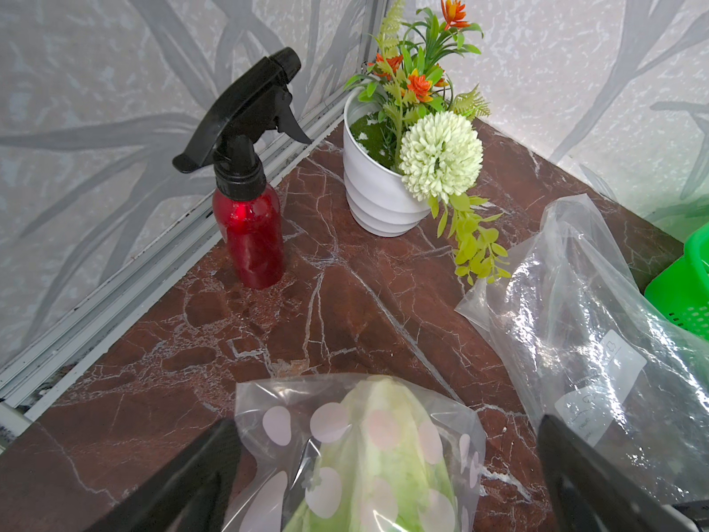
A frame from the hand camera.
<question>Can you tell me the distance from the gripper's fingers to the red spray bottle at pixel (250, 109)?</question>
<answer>About 174mm from the red spray bottle at pixel (250, 109).</answer>
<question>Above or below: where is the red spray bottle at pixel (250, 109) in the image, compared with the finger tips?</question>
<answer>In the image, the red spray bottle at pixel (250, 109) is above the finger tips.</answer>
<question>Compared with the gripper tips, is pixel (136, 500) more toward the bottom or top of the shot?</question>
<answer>Pixel (136, 500) is closer to the bottom edge than the gripper tips.</answer>
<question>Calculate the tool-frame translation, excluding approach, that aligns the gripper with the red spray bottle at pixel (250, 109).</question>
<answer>Aligning the claw with the red spray bottle at pixel (250, 109) in the gripper frame takes 80mm left and 85mm up.</answer>
